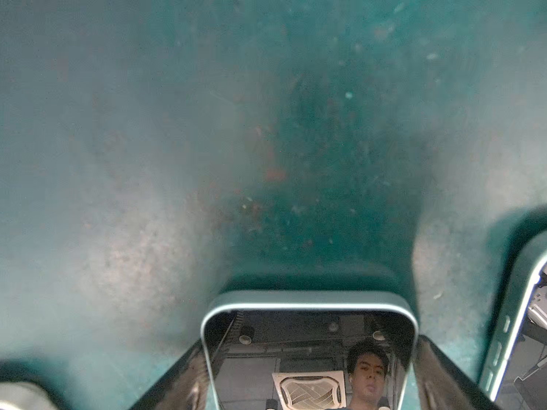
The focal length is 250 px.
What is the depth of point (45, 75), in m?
0.063
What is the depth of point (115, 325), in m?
0.092
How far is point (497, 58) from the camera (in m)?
0.063
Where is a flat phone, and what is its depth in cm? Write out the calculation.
Position in the image: (308, 381)
Endpoints: (207, 365), (409, 365)
Size in the image = 409 - 207 = 202 px
Actual size ≈ 7.3 cm
Depth = focal length * actual size / size in the image = 250 * 7.3 / 202 = 9.0 cm
